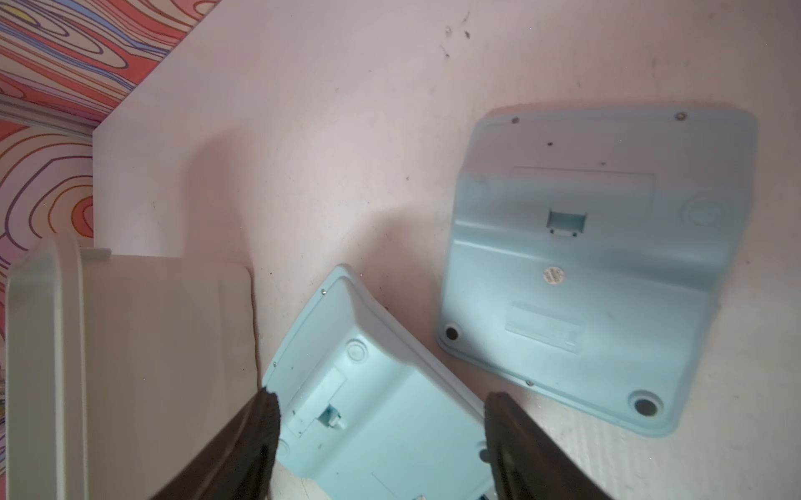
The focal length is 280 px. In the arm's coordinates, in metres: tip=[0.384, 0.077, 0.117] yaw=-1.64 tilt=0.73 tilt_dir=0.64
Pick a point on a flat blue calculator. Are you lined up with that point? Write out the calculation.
Flat blue calculator: pixel (585, 268)
Going straight down, the gripper lands at: (463, 345)
Gap right in the image ~ 0.063 m
Gap up in the image ~ 0.045 m
Image right, in the arm's axes = (cos(yaw), sin(yaw)) = (cos(-1.64), sin(-1.64)) = (-0.069, -0.998)
Image up, in the arm's axes = (-sin(yaw), cos(yaw)) = (0.998, -0.069)
Move = gap right * image right + gap up * image up = 0.063 * (-0.069, -0.998) + 0.045 * (0.998, -0.069) = (0.041, -0.066) m
Target = tip + move = (0.384, 0.077) + (0.041, -0.066) = (0.425, 0.011) m
Length of the move = sqrt(0.041**2 + (-0.066)**2) = 0.078 m
Lined up (within 0.02 m)? 0.078 >= 0.02, so no
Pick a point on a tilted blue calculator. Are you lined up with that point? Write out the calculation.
Tilted blue calculator: pixel (381, 432)
Going straight down, the gripper lands at: (463, 345)
Gap right in the image ~ -0.040 m
Gap up in the image ~ -0.044 m
Image right, in the arm's axes = (cos(yaw), sin(yaw)) = (cos(-1.64), sin(-1.64)) = (-0.069, -0.998)
Image up, in the arm's axes = (-sin(yaw), cos(yaw)) = (0.998, -0.069)
Move = gap right * image right + gap up * image up = -0.040 * (-0.069, -0.998) + (-0.044) * (0.998, -0.069) = (-0.041, 0.043) m
Target = tip + move = (0.384, 0.077) + (-0.041, 0.043) = (0.343, 0.120) m
Length of the move = sqrt((-0.041)**2 + 0.043**2) = 0.059 m
Lined up (within 0.02 m)? 0.059 >= 0.02, so no
